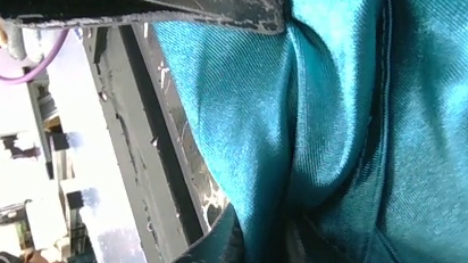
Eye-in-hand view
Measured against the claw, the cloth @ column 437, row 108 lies right.
